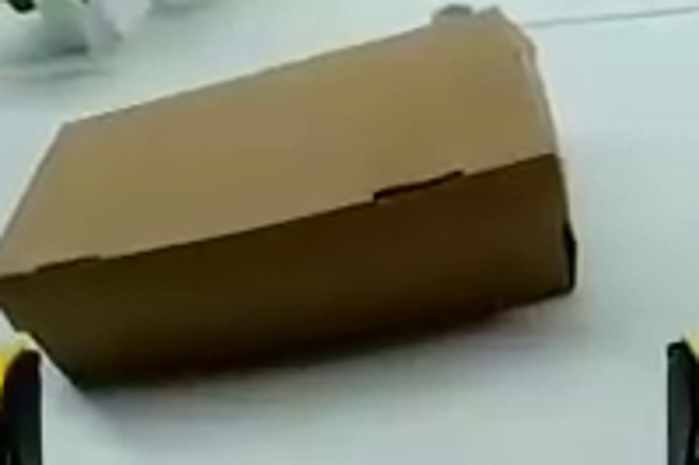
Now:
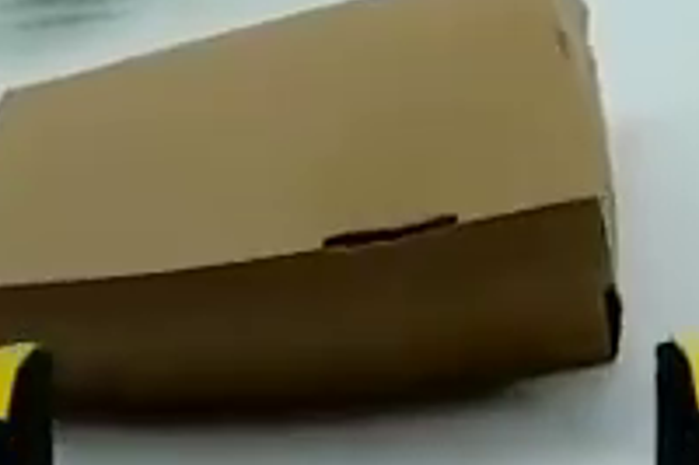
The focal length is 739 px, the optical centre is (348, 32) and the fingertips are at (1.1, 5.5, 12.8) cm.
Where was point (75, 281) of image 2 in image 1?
[175, 246]
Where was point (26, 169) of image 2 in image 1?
[92, 180]
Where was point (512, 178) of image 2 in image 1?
[496, 150]
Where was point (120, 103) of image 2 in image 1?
[156, 130]
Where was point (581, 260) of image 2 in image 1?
[544, 205]
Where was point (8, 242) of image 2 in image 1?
[98, 229]
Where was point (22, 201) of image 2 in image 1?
[98, 201]
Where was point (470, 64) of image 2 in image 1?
[459, 84]
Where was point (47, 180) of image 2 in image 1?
[114, 186]
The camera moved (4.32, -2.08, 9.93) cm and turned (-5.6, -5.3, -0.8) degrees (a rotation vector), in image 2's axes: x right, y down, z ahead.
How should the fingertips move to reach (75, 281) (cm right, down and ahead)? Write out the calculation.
Match in image 1: (175, 246)
Lens distortion: too large to triangulate
Estimated depth: about 22.9 cm
Right of the camera: about -9.3 cm
Down from the camera: about 8.5 cm
Offset = (right, down, depth) - fingertips = (-9.3, 8.5, 22.9) - (1.1, 5.5, 12.8) = (-10.4, 3.0, 10.1) cm
Is that point where the fingertips would close? no
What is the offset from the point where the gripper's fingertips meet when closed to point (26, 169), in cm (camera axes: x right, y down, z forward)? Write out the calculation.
Match in image 1: (92, 180)
Lens distortion: too large to triangulate
Estimated depth: about 30.4 cm
Right of the camera: about -14.4 cm
Down from the camera: about 6.2 cm
Offset = (right, down, depth) - fingertips = (-14.4, 6.2, 30.4) - (1.1, 5.5, 12.8) = (-15.5, 0.7, 17.6) cm
Is that point where the fingertips would close? no
